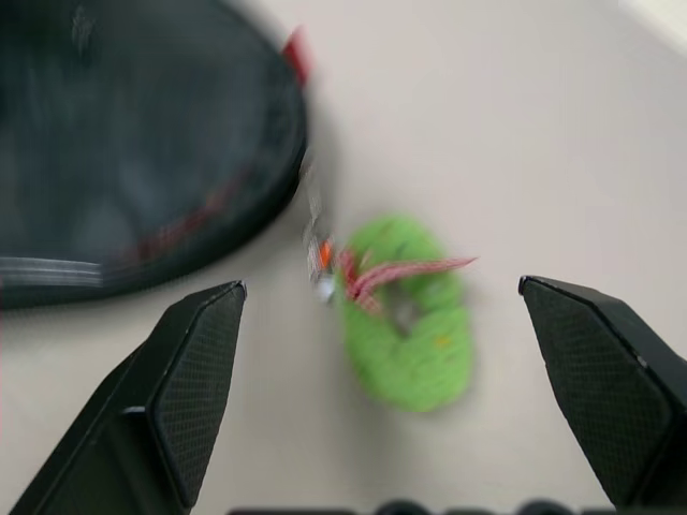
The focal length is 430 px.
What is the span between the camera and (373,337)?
0.555ft

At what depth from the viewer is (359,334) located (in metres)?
0.169

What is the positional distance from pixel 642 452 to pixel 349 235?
143 mm

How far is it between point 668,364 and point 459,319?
118mm

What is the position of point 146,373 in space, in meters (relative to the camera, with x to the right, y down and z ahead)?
(-0.029, 0.018, 0.064)

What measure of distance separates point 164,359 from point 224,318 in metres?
0.026

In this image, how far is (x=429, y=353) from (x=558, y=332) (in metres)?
0.086

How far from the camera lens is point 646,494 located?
0.064m

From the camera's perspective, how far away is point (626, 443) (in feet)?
0.218

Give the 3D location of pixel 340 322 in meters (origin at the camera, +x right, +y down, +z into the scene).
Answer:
(0.001, 0.026, 0.171)

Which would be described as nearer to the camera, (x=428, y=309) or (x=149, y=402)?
(x=149, y=402)

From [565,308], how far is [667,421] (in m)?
0.029

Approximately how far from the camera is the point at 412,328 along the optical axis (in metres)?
0.178

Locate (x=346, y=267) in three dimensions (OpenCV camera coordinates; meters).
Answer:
(0.003, 0.004, 0.183)

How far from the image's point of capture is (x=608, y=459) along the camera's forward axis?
7.1 cm

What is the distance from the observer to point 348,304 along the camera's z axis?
176 millimetres

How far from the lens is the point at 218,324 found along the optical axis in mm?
86

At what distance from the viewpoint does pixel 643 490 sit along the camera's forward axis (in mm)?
64
